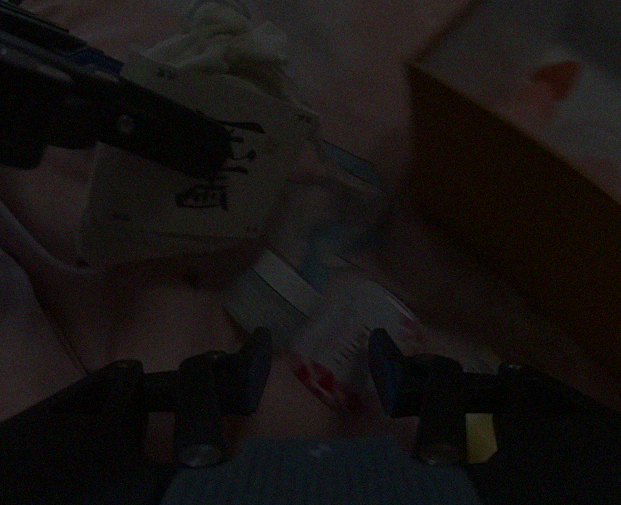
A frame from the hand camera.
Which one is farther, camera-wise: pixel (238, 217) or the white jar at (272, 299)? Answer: white jar at (272, 299)
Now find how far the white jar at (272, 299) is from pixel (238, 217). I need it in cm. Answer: 5.2
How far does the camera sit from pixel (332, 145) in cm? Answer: 19.6
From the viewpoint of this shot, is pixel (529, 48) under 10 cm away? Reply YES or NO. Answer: NO
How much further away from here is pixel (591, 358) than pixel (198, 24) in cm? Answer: 5.1
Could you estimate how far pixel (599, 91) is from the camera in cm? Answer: 20.5
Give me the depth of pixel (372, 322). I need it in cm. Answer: 17.9
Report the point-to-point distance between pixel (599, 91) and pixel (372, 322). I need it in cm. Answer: 21.5
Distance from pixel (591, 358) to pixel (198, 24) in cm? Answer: 22.6
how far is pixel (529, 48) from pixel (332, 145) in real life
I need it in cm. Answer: 13.2
